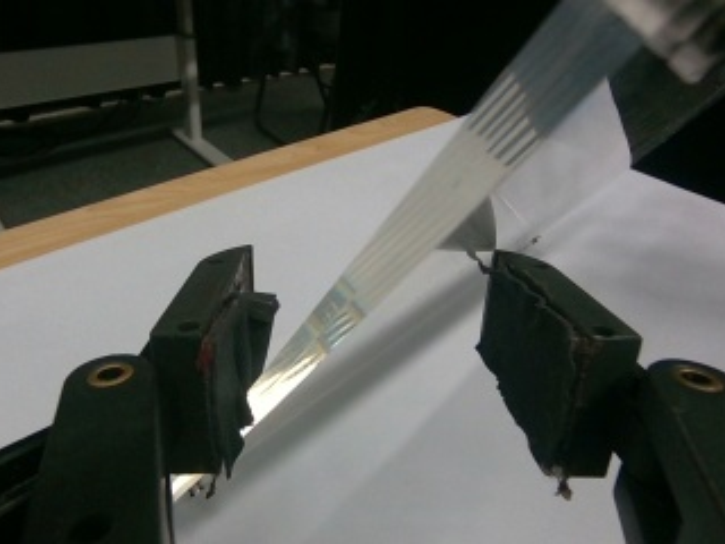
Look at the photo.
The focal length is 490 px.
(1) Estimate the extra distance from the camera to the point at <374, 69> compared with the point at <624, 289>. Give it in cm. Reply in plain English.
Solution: 109.7cm.
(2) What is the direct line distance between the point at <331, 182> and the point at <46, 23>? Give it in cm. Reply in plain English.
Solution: Roughly 165.4cm in a straight line.
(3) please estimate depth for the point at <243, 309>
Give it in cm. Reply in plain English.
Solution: Approximately 8.8cm.
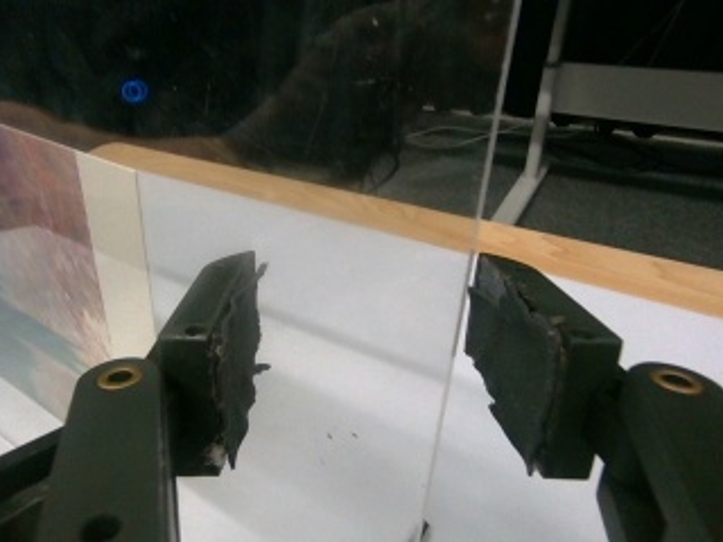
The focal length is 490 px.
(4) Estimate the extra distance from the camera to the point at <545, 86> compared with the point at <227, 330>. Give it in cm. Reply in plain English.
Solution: 146.3cm.
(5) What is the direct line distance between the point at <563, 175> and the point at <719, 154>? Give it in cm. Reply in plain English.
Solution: Roughly 51.5cm in a straight line.
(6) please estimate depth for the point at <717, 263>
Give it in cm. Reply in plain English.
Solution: Approximately 137.7cm.
